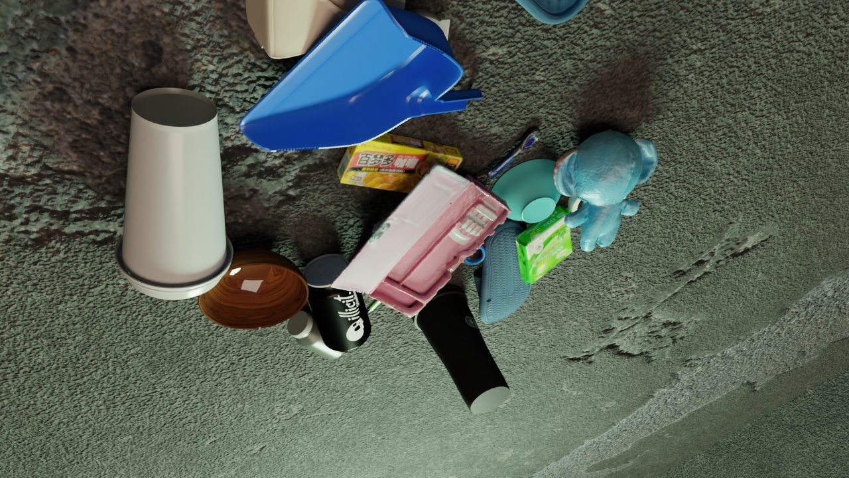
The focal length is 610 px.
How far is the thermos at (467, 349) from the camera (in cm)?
102.9
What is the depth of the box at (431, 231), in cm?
86.4
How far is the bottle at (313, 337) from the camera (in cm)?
101.6
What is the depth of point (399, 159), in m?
0.788
